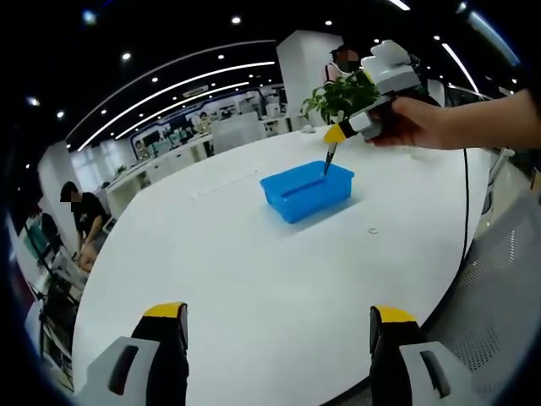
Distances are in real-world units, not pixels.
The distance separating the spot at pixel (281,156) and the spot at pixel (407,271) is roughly 60.7 cm.
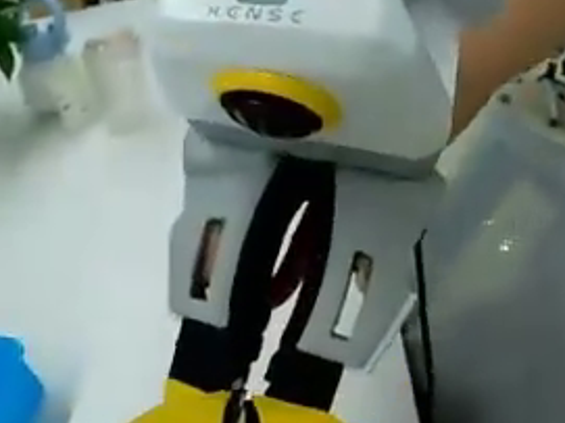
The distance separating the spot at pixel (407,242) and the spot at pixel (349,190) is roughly 2.4 cm.
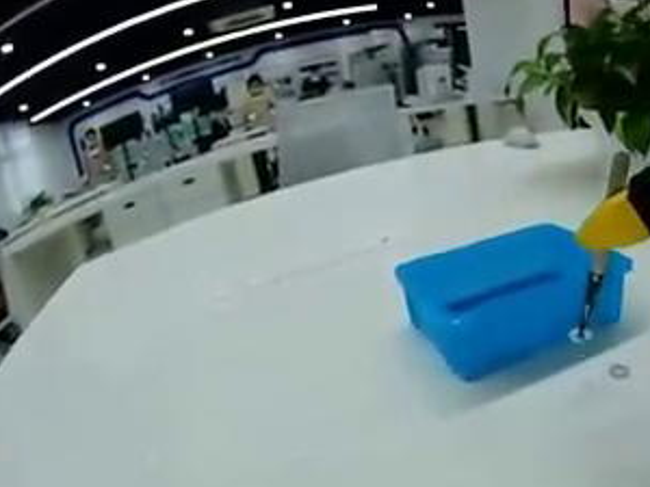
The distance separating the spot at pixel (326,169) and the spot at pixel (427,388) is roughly 135.4 cm.
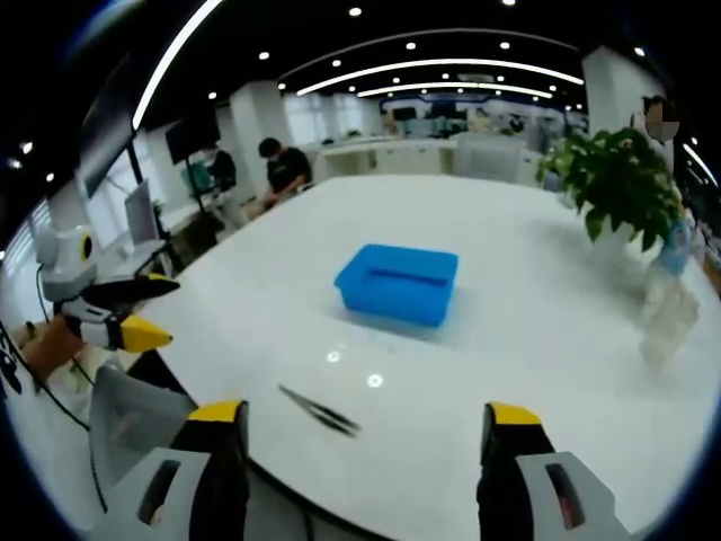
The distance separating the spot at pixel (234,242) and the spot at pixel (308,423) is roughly 69.7 cm.
